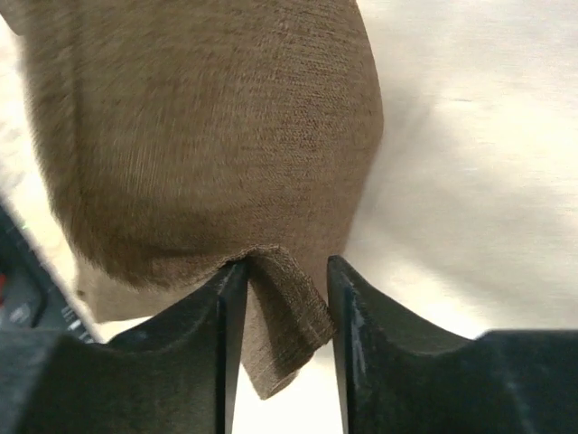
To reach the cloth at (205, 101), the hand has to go left.
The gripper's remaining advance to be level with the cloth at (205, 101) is 20 millimetres.
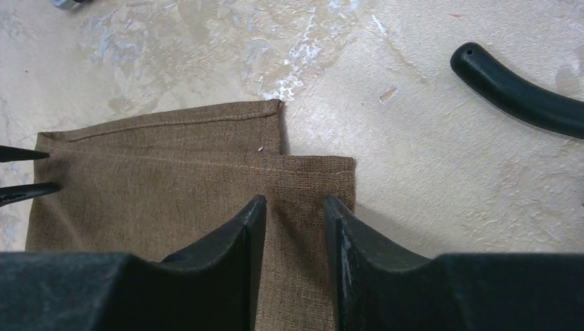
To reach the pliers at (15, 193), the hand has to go left.
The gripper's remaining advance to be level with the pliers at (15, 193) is 27 millimetres.
